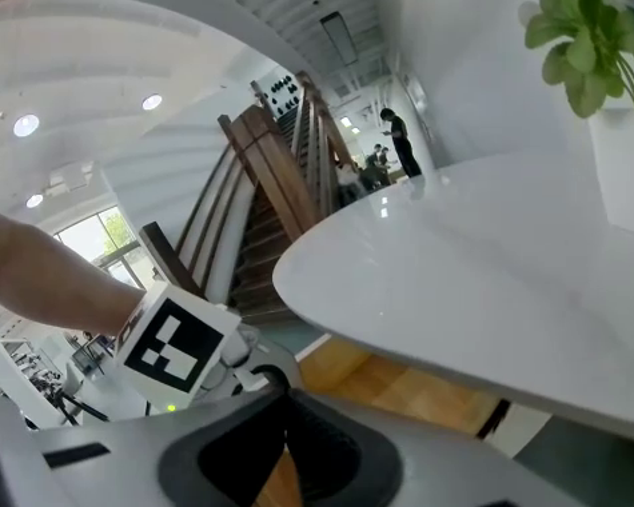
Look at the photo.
> depth from camera for the drawer at [397, 386]
Give it in meters. Leave out the unit.
0.27
> How far from the camera would you say point [227, 132] is? Give it in meters. Leave out the unit.
2.90
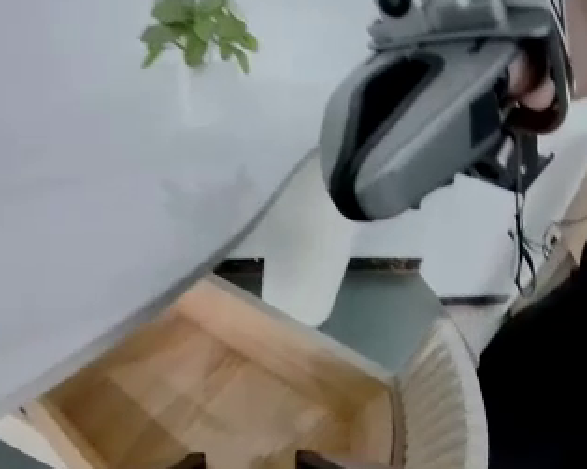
> depth from camera for the drawer at [221, 404]
Give it in meters. Leave out the unit.
0.25
> How far from the camera would you say point [410, 135] is? Give it in meters. Leave out the unit.
0.09
